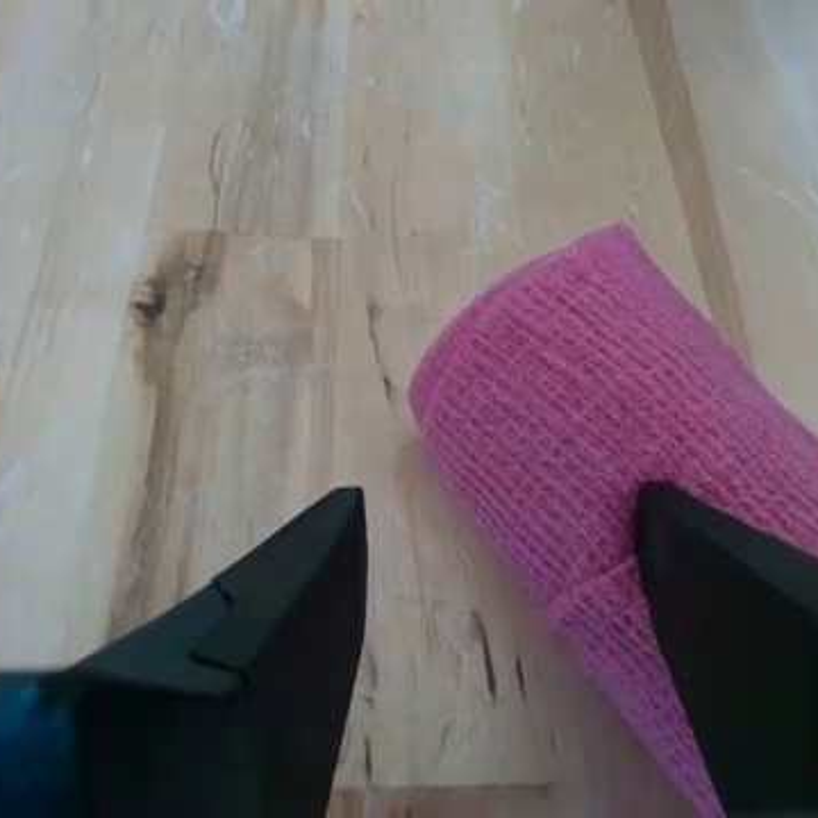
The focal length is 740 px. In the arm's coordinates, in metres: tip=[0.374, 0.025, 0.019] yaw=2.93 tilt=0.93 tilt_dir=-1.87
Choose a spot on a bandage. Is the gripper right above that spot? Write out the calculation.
Bandage: at (623, 432)
Going straight down, the gripper lands at: (491, 560)
Gap right in the picture: about 0.017 m
Gap up in the picture: about 0.013 m
Picture right, in the arm's axes = (cos(yaw), sin(yaw)) = (cos(2.93), sin(2.93)) = (-0.978, 0.210)
Picture up, in the arm's axes = (-sin(yaw), cos(yaw)) = (-0.210, -0.978)
Move = gap right * picture right + gap up * picture up = 0.017 * (-0.978, 0.210) + 0.013 * (-0.210, -0.978) = (-0.019, -0.009) m
Goal = tip + move = (0.374, 0.025) + (-0.019, -0.009) = (0.355, 0.016) m
Length of the move = sqrt((-0.019)^2 + (-0.009)^2) = 0.021 m
Lined up (within 0.02 m)? 0.021 >= 0.02, so no
